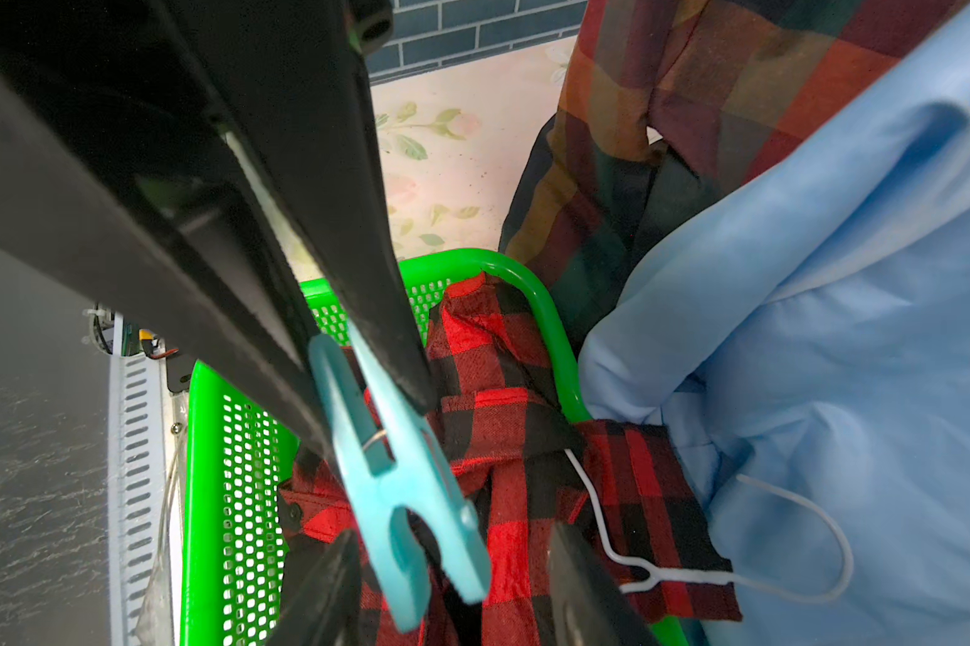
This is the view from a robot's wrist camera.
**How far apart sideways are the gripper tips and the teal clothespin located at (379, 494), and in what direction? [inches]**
Left by 0.5 in.

